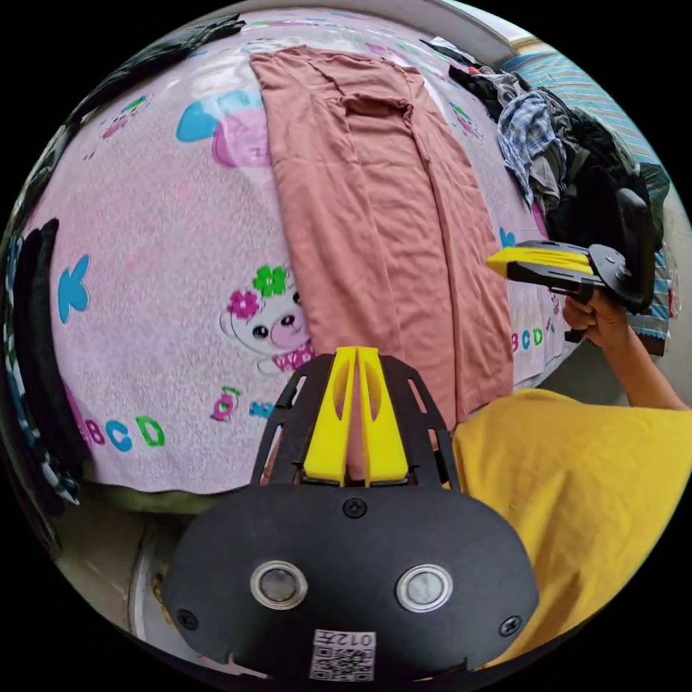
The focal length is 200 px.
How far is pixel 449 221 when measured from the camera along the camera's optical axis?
0.21m

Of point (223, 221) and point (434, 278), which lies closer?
point (223, 221)

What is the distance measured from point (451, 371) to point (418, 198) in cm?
21.7

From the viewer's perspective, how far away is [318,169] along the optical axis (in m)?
0.16

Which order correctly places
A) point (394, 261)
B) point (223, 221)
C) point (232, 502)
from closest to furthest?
point (232, 502) < point (223, 221) < point (394, 261)

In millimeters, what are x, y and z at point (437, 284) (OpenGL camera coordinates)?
(104, 71, -215)

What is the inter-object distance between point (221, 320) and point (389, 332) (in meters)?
0.16

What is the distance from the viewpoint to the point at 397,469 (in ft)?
0.20

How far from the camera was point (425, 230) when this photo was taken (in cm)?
20.4

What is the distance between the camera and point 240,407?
0.18 m

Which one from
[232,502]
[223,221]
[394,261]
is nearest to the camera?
[232,502]

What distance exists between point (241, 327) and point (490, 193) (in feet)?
1.50

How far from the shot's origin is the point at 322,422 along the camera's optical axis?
0.08m

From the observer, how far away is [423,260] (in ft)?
0.68

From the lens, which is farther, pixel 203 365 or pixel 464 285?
pixel 464 285

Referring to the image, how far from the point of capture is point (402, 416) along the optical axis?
7.9 centimetres

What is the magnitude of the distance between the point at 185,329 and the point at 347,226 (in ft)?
0.60

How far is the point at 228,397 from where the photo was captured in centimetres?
17.4

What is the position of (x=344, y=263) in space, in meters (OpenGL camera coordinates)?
(-0.001, 0.078, -0.184)

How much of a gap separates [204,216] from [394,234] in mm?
190

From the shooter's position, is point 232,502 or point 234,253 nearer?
point 232,502

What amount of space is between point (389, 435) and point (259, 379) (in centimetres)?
15.0

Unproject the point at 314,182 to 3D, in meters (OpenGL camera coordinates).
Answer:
(-0.031, 0.163, -0.165)
